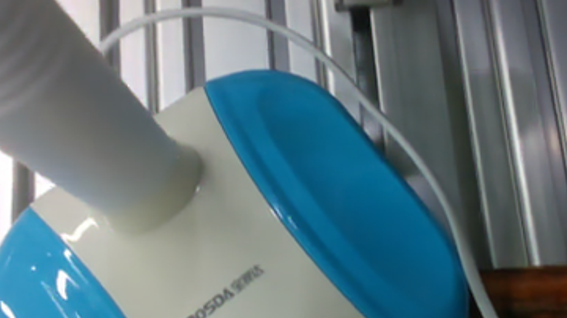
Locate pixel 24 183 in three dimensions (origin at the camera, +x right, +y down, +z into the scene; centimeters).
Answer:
(-11.5, 1.1, 32.2)

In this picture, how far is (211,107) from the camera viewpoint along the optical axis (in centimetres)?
29.0

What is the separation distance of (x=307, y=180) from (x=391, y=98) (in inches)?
2.64

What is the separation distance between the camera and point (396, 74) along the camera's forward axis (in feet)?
1.05

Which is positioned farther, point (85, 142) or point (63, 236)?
point (63, 236)

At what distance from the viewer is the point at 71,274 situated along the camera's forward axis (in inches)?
10.69

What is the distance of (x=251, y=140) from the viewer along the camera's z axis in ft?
0.92

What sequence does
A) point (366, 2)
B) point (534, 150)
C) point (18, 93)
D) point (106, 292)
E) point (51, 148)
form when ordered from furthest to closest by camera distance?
point (366, 2) > point (534, 150) > point (106, 292) > point (51, 148) > point (18, 93)

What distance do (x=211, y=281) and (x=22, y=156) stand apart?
9.5 cm

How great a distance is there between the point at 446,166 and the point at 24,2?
202mm

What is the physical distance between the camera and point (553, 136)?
0.31 m

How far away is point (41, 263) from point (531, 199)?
0.658 ft

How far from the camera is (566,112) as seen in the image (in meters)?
0.31

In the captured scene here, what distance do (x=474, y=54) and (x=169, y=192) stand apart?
0.502 ft

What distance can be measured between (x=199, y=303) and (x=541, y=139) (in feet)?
0.53

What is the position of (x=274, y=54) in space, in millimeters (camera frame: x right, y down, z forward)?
(-4, -48, 329)

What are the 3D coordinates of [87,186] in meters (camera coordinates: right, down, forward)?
(-0.061, 0.009, 0.223)

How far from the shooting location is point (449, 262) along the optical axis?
27.2cm

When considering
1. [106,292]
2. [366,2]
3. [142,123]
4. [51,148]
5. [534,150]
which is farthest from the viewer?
[366,2]

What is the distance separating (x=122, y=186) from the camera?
9.20 inches

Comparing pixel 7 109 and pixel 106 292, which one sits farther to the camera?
pixel 106 292

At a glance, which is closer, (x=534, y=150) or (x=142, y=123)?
(x=142, y=123)

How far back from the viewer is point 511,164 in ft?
1.00
